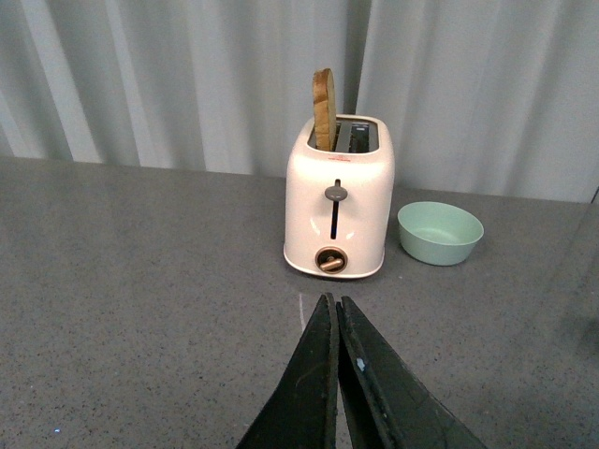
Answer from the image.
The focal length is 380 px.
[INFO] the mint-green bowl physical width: 11.3 cm.
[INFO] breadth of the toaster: 12.1 cm.
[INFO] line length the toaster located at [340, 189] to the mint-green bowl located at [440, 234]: 26.4 cm.
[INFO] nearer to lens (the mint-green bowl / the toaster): The toaster.
